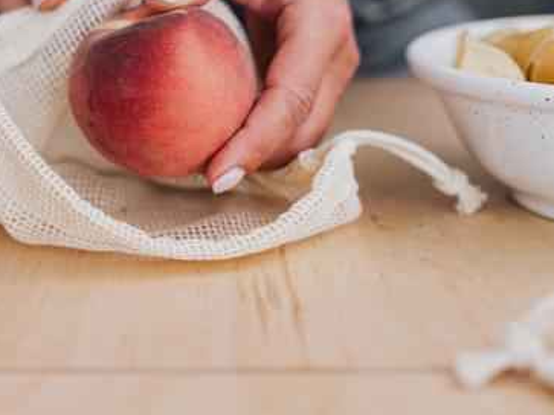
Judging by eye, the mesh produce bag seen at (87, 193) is 71 centimeters from the camera.
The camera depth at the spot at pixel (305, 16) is 72 centimeters.
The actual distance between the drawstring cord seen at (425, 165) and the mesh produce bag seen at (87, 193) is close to 13 centimeters.
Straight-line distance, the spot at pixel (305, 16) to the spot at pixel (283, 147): 6 centimeters.
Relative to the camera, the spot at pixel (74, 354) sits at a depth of 57 centimeters.
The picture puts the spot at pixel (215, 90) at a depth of 66 centimeters.
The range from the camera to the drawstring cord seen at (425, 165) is 68 centimeters.
